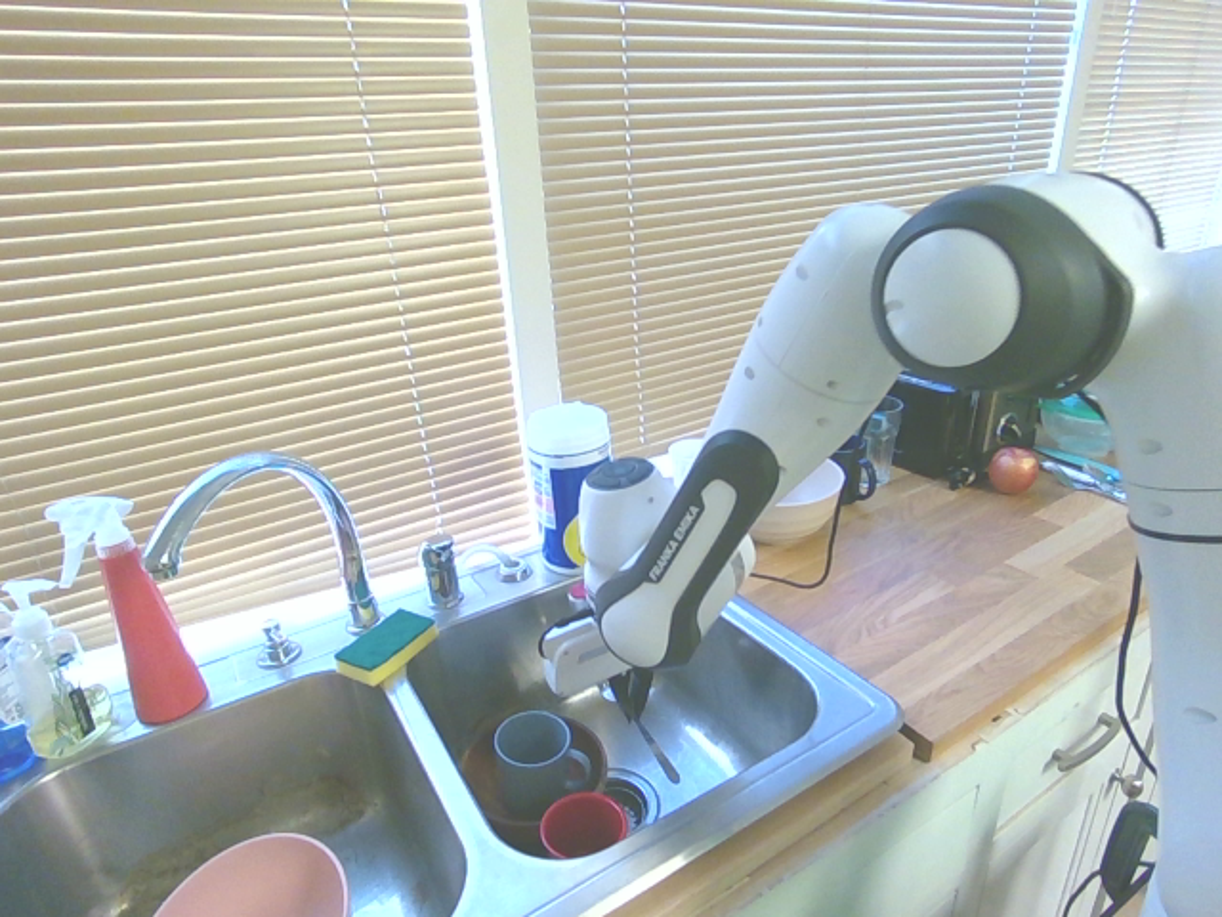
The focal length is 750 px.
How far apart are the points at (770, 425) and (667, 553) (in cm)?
13.3
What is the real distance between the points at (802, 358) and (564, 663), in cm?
43.9
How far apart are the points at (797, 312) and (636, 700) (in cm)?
54.9
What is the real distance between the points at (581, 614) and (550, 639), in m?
0.04
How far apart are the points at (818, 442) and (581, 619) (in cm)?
35.9
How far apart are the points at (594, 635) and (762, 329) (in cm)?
40.2
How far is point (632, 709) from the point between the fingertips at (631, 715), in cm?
2.6
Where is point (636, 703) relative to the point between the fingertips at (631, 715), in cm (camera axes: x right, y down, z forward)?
0.6, -2.1, -2.3
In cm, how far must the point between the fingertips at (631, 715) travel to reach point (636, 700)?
3.8
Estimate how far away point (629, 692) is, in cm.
87.5
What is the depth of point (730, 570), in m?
0.69
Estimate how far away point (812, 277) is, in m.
0.49
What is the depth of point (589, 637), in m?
0.80
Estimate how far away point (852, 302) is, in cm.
48.1
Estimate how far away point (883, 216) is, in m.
0.48
